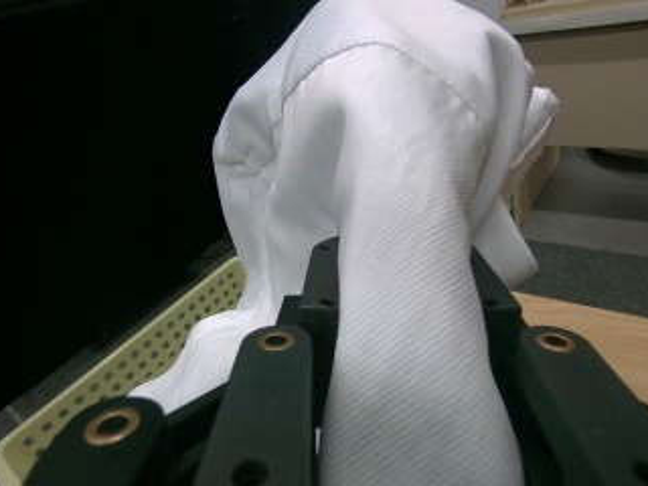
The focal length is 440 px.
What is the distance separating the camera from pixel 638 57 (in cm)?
110.1

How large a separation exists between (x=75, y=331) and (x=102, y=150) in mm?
513

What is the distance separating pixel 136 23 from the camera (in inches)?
46.26

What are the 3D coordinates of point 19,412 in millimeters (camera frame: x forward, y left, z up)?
(1418, 937, -523)

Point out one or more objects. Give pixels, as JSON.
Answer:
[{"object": "white cloth", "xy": [401, 183]}]

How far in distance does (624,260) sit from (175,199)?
1.434 meters

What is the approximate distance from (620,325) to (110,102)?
1.224m

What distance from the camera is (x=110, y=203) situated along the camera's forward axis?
126.4cm

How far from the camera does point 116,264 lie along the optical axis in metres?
1.338

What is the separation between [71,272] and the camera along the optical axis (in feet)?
4.033

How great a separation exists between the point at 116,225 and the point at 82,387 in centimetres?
97.6

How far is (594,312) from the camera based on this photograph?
0.431m

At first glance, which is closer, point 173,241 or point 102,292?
point 102,292

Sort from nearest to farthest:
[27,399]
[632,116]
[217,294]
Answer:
[217,294] < [632,116] < [27,399]

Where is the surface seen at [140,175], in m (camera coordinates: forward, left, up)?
(1.316, 0.530, 0.198)

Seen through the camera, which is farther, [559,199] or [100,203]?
[559,199]

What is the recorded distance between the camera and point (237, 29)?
1.444 metres

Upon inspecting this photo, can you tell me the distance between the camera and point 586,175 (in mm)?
1767
